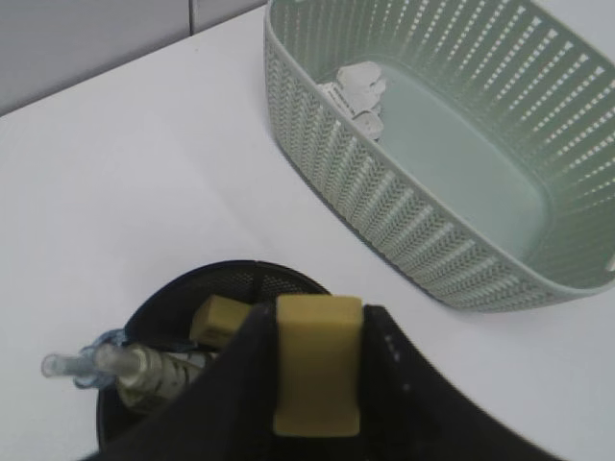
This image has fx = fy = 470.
How far is the surface at 233,102 located from the surface at 215,366? Round it. Tell me briefly.
Estimated: 24 cm.
The surface at 337,186 is how far from the camera? Round it. Tell me briefly.
Roughly 25 cm from the viewpoint.
Camera distance of the surface at 38,363? Round it. Tell me briefly.
Estimated at 22 cm.
Looking at this photo, what's the depth of the surface at 423,229? Round it. Tell me briefly.
I'd estimate 22 cm.
Checking: how far is the surface at 337,186 from the surface at 38,363? Round it. Tell me briefly.
Close to 17 cm.
checking depth order, the surface at 215,366 or the surface at 480,178 nearer the camera? Tell me briefly.
The surface at 215,366 sits closer.
